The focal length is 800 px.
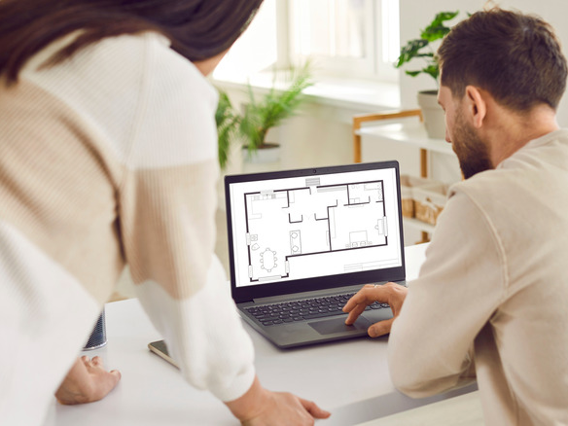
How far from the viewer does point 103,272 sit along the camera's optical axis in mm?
810

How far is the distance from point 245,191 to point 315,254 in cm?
20

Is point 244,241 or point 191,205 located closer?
point 191,205

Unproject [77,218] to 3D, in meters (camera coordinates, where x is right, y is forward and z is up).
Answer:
(-0.20, 0.77, -0.01)

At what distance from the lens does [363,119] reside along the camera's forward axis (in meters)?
3.73

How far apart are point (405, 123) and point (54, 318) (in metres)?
3.22

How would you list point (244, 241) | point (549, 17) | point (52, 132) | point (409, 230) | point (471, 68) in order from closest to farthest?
point (52, 132) → point (471, 68) → point (244, 241) → point (549, 17) → point (409, 230)

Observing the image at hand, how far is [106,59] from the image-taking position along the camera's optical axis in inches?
30.2

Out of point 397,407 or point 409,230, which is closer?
point 397,407

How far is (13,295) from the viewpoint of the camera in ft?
2.40

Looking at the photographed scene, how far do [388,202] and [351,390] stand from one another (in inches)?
22.5

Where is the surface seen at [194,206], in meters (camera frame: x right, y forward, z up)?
(-0.09, 0.82, 0.01)

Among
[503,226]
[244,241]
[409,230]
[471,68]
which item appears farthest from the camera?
[409,230]

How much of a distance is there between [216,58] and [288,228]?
77 cm

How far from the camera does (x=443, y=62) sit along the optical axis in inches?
52.5

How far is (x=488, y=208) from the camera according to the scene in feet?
3.56

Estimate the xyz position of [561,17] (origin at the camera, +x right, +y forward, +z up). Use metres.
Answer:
(1.05, 3.03, 0.74)

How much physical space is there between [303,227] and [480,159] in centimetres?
47

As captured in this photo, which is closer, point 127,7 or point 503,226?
point 127,7

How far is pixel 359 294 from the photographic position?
1.51m

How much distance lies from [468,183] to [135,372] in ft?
2.14

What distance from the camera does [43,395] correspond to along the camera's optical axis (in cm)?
79

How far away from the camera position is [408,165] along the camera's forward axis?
4245 millimetres
